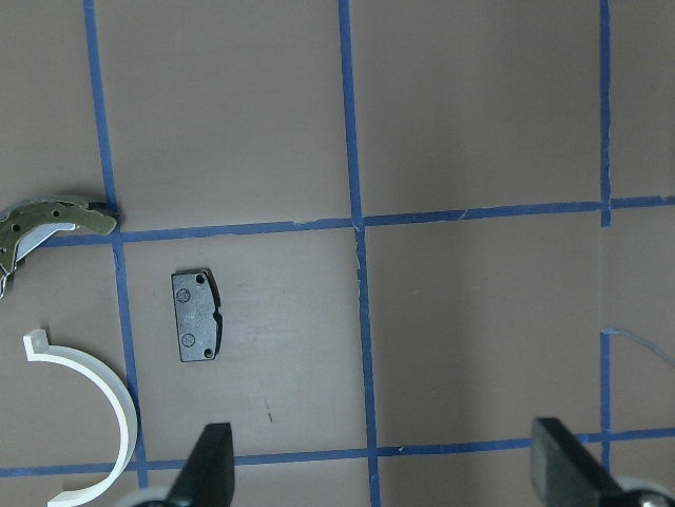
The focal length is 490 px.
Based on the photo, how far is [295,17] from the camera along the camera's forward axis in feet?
1.504

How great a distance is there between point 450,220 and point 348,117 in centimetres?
14.0

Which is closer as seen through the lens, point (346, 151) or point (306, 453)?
point (346, 151)

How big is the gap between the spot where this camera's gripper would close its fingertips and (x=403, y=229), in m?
0.334

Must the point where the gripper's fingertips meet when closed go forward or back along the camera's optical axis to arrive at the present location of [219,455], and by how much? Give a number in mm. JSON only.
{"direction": "back", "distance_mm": 29}

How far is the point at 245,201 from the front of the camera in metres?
0.478

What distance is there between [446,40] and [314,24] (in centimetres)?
12.5

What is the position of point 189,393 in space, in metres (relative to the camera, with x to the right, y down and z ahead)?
(-0.154, 0.141, 0.500)

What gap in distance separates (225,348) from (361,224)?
0.185 meters

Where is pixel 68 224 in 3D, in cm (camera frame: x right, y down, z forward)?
(-26.0, -3.0, 46.6)

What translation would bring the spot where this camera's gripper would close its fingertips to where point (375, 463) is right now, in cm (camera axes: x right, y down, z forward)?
(2.4, 15.8, 34.7)

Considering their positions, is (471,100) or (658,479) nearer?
(471,100)

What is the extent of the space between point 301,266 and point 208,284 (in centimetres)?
9.2

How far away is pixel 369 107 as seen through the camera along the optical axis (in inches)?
18.40

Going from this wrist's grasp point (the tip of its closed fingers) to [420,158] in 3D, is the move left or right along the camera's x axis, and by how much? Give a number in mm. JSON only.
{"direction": "right", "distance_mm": 65}

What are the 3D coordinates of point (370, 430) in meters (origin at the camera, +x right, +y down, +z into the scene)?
(0.031, 0.180, 0.503)

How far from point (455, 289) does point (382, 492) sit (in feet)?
0.741

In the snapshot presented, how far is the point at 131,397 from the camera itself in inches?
19.68

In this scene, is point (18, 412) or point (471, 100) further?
point (18, 412)

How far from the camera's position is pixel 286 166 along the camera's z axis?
0.474m

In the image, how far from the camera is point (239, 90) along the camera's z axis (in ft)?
1.529

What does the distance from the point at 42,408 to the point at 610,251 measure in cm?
59.5

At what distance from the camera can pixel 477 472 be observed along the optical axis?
0.508 metres

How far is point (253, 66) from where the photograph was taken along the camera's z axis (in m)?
0.463

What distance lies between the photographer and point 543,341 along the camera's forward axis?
19.38 inches
